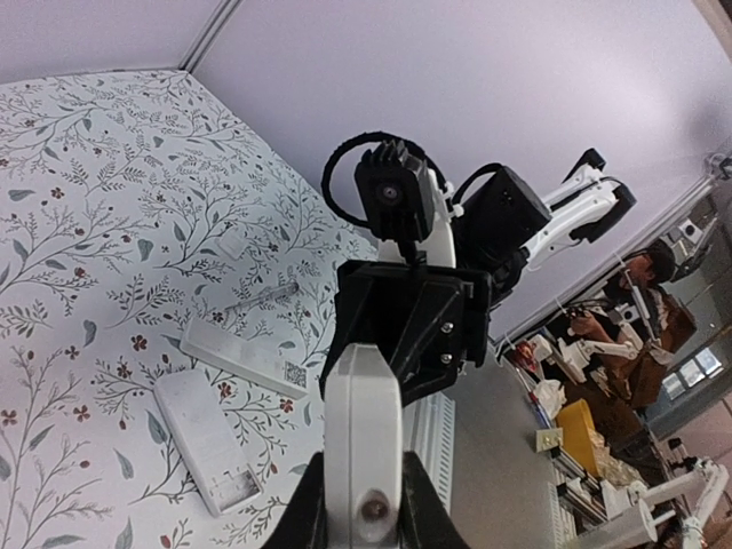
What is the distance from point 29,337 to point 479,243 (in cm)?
37.4

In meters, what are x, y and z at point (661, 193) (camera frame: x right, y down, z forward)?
(0.665, -0.169, 0.683)

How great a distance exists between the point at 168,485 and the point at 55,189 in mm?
332

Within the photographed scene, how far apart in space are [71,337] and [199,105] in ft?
1.845

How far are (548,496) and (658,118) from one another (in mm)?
826

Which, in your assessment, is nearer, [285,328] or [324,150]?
[285,328]

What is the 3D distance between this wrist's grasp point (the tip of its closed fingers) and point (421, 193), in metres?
0.141

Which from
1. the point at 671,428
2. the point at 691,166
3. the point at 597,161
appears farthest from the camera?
the point at 671,428

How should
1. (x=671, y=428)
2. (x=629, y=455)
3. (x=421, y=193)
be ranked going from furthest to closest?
(x=671, y=428)
(x=629, y=455)
(x=421, y=193)

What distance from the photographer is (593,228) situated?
0.463 m

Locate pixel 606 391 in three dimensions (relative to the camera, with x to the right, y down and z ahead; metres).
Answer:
(2.417, 1.210, 3.228)

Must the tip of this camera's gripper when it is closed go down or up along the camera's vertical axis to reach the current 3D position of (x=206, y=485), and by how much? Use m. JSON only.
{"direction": "down", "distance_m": 0.123}

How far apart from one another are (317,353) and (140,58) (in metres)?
0.650

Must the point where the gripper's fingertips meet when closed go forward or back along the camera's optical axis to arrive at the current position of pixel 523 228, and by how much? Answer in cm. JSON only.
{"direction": "forward", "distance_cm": 17.1}

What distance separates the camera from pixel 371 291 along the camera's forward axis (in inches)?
8.93

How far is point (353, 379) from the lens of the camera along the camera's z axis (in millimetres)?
74

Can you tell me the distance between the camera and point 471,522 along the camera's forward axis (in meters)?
0.463

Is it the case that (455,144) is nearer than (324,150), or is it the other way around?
(455,144)

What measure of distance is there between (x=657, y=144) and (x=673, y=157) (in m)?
0.053

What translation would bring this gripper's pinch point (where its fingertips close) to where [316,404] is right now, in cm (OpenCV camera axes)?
(-5.4, 10.4, 33.8)

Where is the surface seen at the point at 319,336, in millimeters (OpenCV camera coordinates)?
(-58, 90, 515)

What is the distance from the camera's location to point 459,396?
0.665 metres

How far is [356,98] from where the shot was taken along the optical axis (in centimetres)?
74.9

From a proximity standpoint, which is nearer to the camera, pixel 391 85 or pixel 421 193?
pixel 421 193

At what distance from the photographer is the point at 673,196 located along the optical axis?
67.7 cm

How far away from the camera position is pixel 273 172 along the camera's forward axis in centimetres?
71.7

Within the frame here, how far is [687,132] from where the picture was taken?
1.998 ft
